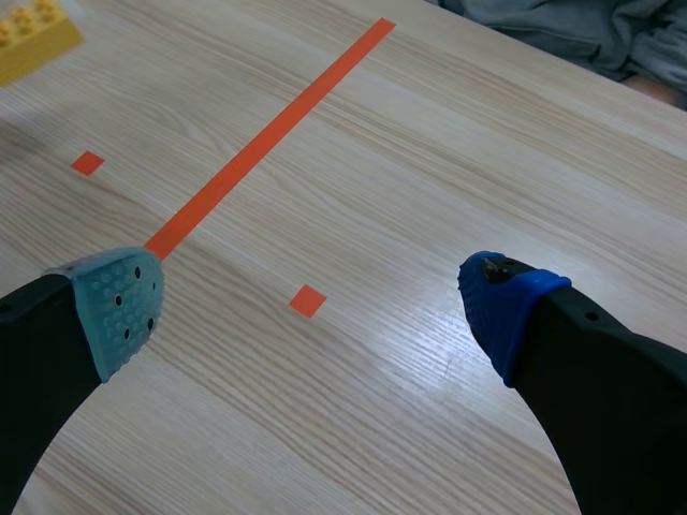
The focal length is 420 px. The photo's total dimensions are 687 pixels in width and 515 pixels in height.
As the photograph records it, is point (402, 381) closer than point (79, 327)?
No

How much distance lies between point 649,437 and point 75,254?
346mm

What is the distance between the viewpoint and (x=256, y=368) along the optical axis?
0.278m

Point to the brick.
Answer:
(32, 37)

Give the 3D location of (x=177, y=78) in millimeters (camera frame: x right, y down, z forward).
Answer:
(-165, -169, 399)

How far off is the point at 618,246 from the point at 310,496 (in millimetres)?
311

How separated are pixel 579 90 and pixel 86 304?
0.500 m

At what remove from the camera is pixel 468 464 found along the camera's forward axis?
262 millimetres

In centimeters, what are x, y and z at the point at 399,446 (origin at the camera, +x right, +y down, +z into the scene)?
(3.1, 12.1, 26.3)

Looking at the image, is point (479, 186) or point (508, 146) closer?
point (479, 186)

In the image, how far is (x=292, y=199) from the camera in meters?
0.345

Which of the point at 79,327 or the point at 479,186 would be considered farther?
the point at 479,186

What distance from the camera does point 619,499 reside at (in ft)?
0.229

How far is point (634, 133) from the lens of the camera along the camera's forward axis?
0.419 m

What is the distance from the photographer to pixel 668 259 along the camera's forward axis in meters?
0.350

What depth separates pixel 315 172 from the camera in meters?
0.360

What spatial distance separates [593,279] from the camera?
334 millimetres

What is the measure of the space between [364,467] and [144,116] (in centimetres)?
34.0
